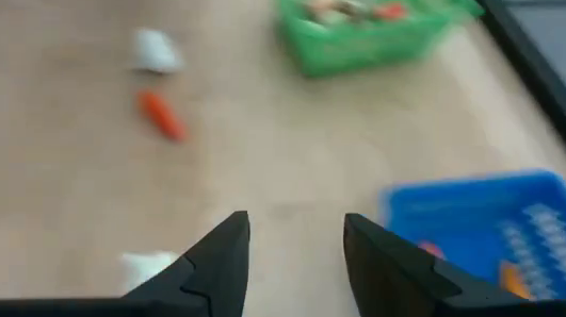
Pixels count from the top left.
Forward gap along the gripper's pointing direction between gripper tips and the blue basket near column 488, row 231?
about 11.4 cm
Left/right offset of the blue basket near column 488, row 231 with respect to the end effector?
right 14.5 cm
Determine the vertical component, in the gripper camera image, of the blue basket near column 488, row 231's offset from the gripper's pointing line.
down 7.0 cm
